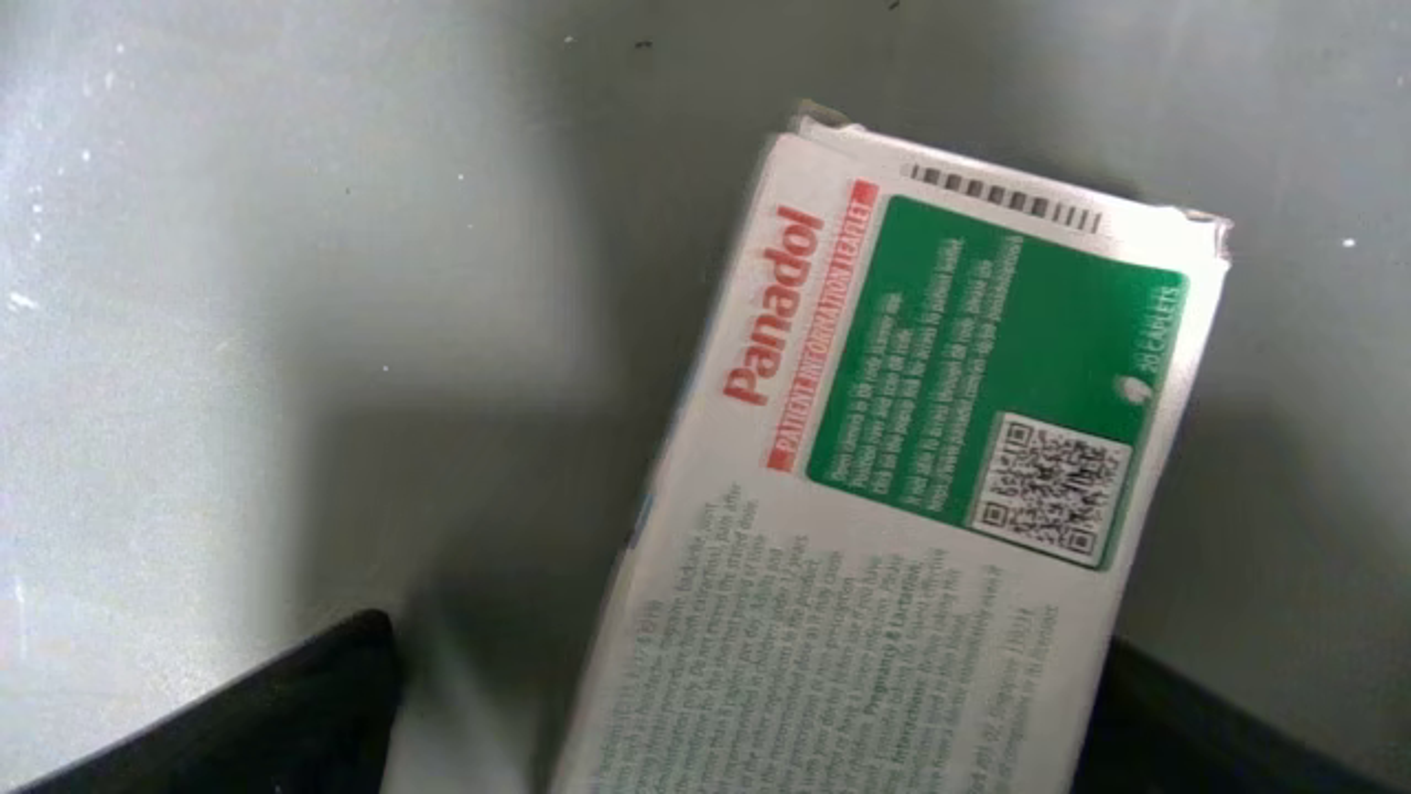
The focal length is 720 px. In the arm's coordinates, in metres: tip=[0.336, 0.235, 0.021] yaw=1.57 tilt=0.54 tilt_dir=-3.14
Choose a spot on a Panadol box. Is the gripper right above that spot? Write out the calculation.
Panadol box: at (882, 508)
Going straight down, the gripper lands at: (704, 651)
Gap right in the picture ≈ 0.018 m
Gap up in the picture ≈ 0.020 m
Picture right, in the arm's axes = (cos(yaw), sin(yaw)) = (cos(1.57), sin(1.57)) = (0.001, 1.000)
Picture up, in the arm's axes = (-sin(yaw), cos(yaw)) = (-1.000, 0.001)
Move = gap right * picture right + gap up * picture up = 0.018 * (0.001, 1.000) + 0.020 * (-1.000, 0.001) = (-0.020, 0.018) m
Target = tip + move = (0.336, 0.235) + (-0.020, 0.018) = (0.316, 0.253) m
Distance to move = sqrt((-0.020)^2 + 0.018^2) = 0.027 m
Lined up (within 0.02 m)? 0.027 >= 0.02, so no
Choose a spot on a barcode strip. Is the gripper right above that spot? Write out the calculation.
Barcode strip: at (1004, 201)
Going straight down, the gripper lands at: (704, 651)
Gap right in the picture ≈ 0.032 m
Gap up in the picture ≈ 0.053 m
Picture right, in the arm's axes = (cos(yaw), sin(yaw)) = (cos(1.57), sin(1.57)) = (0.001, 1.000)
Picture up, in the arm's axes = (-sin(yaw), cos(yaw)) = (-1.000, 0.001)
Move = gap right * picture right + gap up * picture up = 0.032 * (0.001, 1.000) + 0.053 * (-1.000, 0.001) = (-0.053, 0.032) m
Target = tip + move = (0.336, 0.235) + (-0.053, 0.032) = (0.283, 0.267) m
Distance to move = sqrt((-0.053)^2 + 0.032^2) = 0.062 m
Lined up (within 0.02 m)? 0.062 >= 0.02, so no
